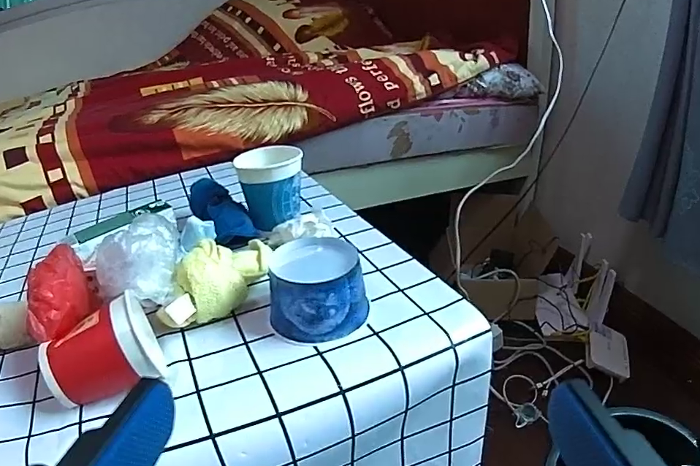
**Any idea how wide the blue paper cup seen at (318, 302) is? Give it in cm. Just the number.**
7

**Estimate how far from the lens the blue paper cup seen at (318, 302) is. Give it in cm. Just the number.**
31

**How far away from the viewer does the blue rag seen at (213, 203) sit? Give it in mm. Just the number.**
473

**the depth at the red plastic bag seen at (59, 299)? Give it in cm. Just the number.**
26

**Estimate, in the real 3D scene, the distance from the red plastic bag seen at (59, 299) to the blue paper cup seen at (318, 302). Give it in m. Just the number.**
0.19

